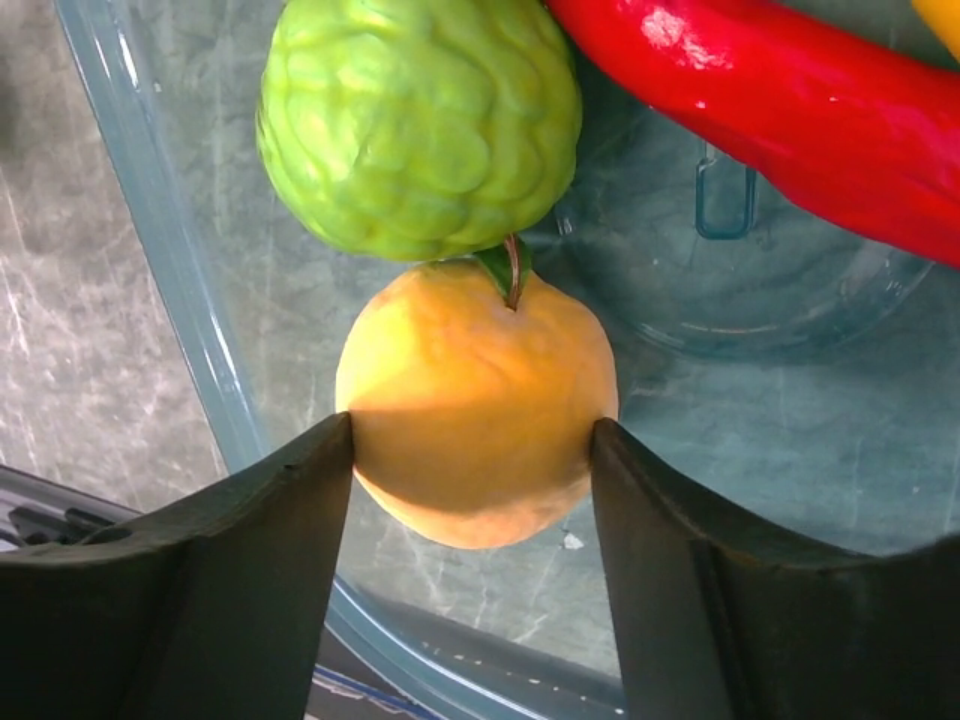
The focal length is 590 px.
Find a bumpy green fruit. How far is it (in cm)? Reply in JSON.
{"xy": [417, 120], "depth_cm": 11.0}
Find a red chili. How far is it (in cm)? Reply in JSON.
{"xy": [780, 98], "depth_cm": 10.5}
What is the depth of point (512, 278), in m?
0.14
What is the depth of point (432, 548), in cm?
27.5
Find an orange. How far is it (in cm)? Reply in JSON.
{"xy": [473, 405], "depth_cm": 13.2}
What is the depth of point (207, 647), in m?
0.07
